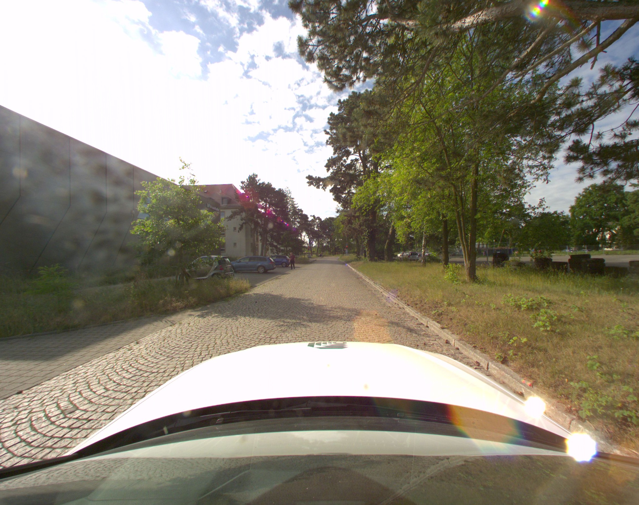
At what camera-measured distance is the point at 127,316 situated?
19.9ft

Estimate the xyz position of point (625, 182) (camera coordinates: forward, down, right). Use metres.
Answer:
(6.56, -1.87, 8.26)

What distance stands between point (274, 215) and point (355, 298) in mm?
42210

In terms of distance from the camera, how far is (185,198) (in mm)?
9798

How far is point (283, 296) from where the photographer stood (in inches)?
349

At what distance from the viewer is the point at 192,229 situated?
10.5 m

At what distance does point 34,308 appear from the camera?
17.5 feet

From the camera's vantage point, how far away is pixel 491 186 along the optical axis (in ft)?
29.0

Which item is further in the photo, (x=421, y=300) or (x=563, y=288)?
(x=563, y=288)

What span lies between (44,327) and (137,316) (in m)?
1.56

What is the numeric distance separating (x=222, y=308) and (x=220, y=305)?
0.64m

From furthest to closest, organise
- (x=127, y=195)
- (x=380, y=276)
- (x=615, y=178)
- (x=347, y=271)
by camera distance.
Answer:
(x=127, y=195), (x=347, y=271), (x=380, y=276), (x=615, y=178)

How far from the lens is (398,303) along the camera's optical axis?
7.41 m

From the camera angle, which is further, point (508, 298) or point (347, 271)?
point (347, 271)

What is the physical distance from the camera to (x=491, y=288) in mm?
7281

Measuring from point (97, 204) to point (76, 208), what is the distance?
1.75 m

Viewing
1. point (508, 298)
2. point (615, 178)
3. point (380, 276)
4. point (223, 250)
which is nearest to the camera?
point (508, 298)

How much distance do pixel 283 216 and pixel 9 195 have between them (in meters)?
38.7

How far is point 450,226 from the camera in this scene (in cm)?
1317

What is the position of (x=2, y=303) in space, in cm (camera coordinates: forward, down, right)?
(561, 121, -754)

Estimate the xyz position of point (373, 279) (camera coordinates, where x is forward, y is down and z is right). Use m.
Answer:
(13.16, 1.55, 2.72)

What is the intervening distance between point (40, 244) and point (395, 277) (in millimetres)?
22369

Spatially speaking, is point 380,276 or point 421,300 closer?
point 421,300
